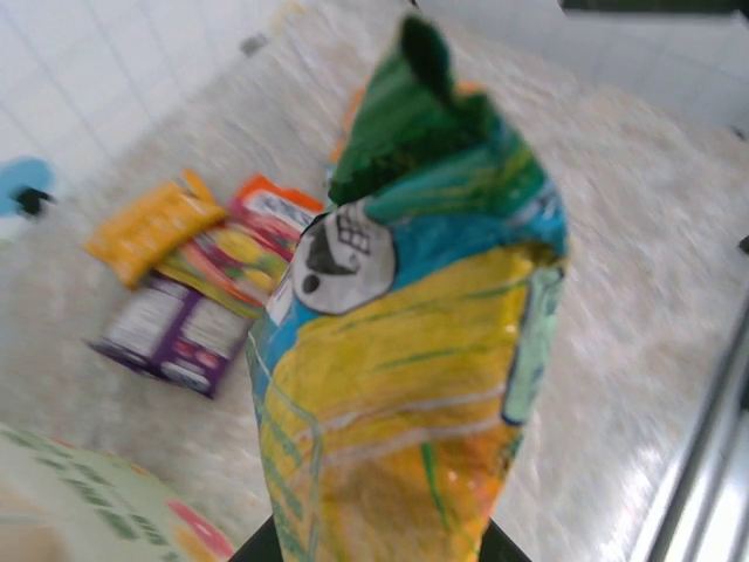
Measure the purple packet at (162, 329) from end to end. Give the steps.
Physical span ≈ 12.1 cm
Opposite edges: (124, 309), (229, 365)
Span in pixels = sqrt((229 - 124)^2 + (365 - 309)^2) = 119 px
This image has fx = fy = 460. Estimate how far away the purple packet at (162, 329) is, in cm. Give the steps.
Distance = focal length * physical span / span in pixels = 460 * 12.1 / 119 = 46.8 cm
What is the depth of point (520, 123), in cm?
59.2
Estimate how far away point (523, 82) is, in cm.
62.8
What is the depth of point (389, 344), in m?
0.067
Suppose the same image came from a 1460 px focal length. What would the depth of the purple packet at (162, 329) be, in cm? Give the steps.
Distance = focal length * physical span / span in pixels = 1460 * 12.1 / 119 = 148.5 cm
